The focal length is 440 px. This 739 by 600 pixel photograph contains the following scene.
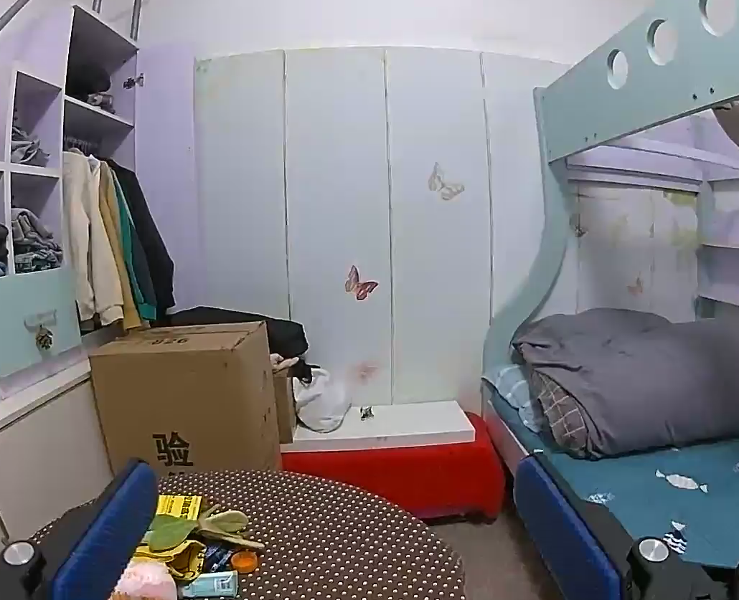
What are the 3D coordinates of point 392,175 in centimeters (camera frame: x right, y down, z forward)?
(9.1, -47.9, 166.2)

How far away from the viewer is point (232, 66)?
1578mm

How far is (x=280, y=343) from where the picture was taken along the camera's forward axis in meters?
1.51

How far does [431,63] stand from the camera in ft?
5.26

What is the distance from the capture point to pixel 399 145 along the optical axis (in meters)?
1.65

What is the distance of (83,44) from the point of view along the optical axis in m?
1.19

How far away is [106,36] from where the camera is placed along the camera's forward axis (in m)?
1.24

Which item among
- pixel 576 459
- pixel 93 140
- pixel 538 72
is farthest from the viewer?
pixel 538 72

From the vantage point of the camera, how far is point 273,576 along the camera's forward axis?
0.41 metres

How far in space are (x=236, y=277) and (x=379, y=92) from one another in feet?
3.05

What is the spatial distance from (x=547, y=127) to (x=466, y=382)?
3.584 ft

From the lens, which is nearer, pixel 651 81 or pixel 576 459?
pixel 651 81

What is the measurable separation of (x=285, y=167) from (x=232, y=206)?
0.841 ft

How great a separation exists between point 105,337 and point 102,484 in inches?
18.96

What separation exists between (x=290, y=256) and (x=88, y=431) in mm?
987

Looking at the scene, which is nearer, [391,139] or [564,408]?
[564,408]

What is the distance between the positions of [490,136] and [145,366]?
1.48 m

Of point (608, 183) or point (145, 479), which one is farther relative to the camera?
point (608, 183)

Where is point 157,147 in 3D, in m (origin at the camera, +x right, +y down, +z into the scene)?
(-0.818, -0.619, 1.527)

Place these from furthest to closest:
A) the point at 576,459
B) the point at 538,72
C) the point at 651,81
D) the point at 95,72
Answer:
1. the point at 538,72
2. the point at 95,72
3. the point at 576,459
4. the point at 651,81

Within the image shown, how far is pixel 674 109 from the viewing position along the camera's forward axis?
78.3cm

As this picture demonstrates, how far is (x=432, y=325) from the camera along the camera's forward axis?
1740 millimetres

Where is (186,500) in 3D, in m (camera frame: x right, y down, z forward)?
(-0.229, 0.251, 0.480)
